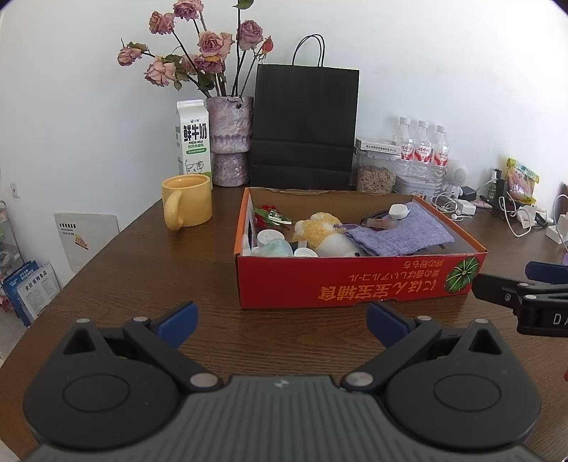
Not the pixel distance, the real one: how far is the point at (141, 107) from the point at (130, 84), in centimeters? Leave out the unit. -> 9.7
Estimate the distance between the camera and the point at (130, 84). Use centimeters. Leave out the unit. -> 65.4
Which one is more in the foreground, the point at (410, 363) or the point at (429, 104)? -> point at (410, 363)
